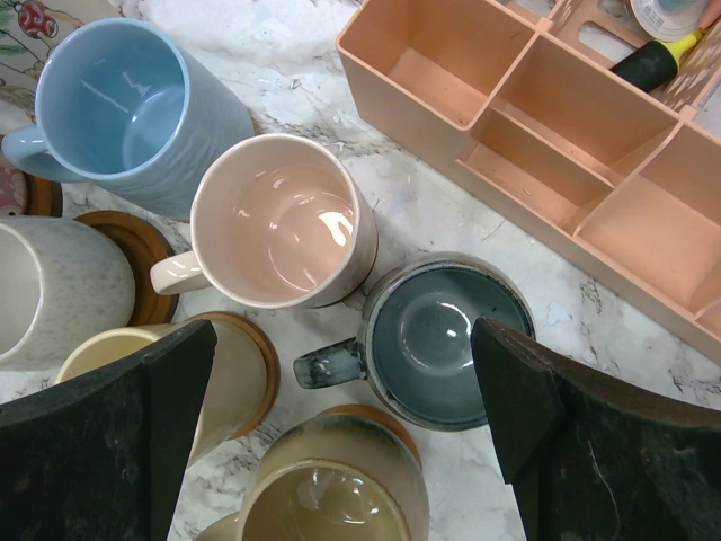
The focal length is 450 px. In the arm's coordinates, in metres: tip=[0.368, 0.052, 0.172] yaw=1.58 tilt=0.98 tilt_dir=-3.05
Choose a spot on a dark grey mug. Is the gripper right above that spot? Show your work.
Dark grey mug: pixel (409, 349)
Spot straight below the gripper: (362, 323)
Offset right in the picture ≈ 0.023 m
Offset up in the picture ≈ -0.019 m
Picture right, in the arm's axes = (cos(yaw), sin(yaw)) = (cos(1.58), sin(1.58)) = (-0.009, 1.000)
Picture up, in the arm's axes = (-sin(yaw), cos(yaw)) = (-1.000, -0.009)
Move = offset right * picture right + offset up * picture up = 0.023 * (-0.009, 1.000) + (-0.019) * (-1.000, -0.009) = (0.019, 0.023) m
Goal = tip + move = (0.368, 0.052) + (0.019, 0.023) = (0.387, 0.075) m
Distance to move = sqrt(0.019^2 + 0.023^2) = 0.030 m
Lined up (within 0.02 m)? 0.030 >= 0.02, so no
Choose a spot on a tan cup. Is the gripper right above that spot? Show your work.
Tan cup: pixel (241, 391)
Spot straight below the gripper: (362, 323)
Offset right in the picture ≈ -0.075 m
Offset up in the picture ≈ -0.040 m
Picture right, in the arm's axes = (cos(yaw), sin(yaw)) = (cos(1.58), sin(1.58)) = (-0.009, 1.000)
Picture up, in the arm's axes = (-sin(yaw), cos(yaw)) = (-1.000, -0.009)
Move = offset right * picture right + offset up * picture up = -0.075 * (-0.009, 1.000) + (-0.040) * (-1.000, -0.009) = (0.041, -0.075) m
Goal = tip + move = (0.368, 0.052) + (0.041, -0.075) = (0.409, -0.023) m
Distance to move = sqrt(0.041^2 + (-0.075)^2) = 0.085 m
Lined up (within 0.02 m)? 0.085 >= 0.02, so no
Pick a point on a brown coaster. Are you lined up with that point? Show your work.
Brown coaster: pixel (143, 247)
Spot straight below the gripper: (362, 323)
Offset right in the picture ≈ -0.167 m
Offset up in the picture ≈ 0.054 m
Picture right, in the arm's axes = (cos(yaw), sin(yaw)) = (cos(1.58), sin(1.58)) = (-0.009, 1.000)
Picture up, in the arm's axes = (-sin(yaw), cos(yaw)) = (-1.000, -0.009)
Move = offset right * picture right + offset up * picture up = -0.167 * (-0.009, 1.000) + 0.054 * (-1.000, -0.009) = (-0.052, -0.167) m
Goal = tip + move = (0.368, 0.052) + (-0.052, -0.167) = (0.316, -0.115) m
Distance to move = sqrt((-0.052)^2 + (-0.167)^2) = 0.175 m
Lined up (within 0.02 m)? 0.175 >= 0.02, so no
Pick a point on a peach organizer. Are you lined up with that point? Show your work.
Peach organizer: pixel (446, 83)
Spot straight below the gripper: (362, 323)
Offset right in the picture ≈ 0.051 m
Offset up in the picture ≈ 0.163 m
Picture right, in the arm's axes = (cos(yaw), sin(yaw)) = (cos(1.58), sin(1.58)) = (-0.009, 1.000)
Picture up, in the arm's axes = (-sin(yaw), cos(yaw)) = (-1.000, -0.009)
Move = offset right * picture right + offset up * picture up = 0.051 * (-0.009, 1.000) + 0.163 * (-1.000, -0.009) = (-0.163, 0.050) m
Goal = tip + move = (0.368, 0.052) + (-0.163, 0.050) = (0.205, 0.102) m
Distance to move = sqrt((-0.163)^2 + 0.050^2) = 0.170 m
Lined up (within 0.02 m)? 0.170 >= 0.02, so no
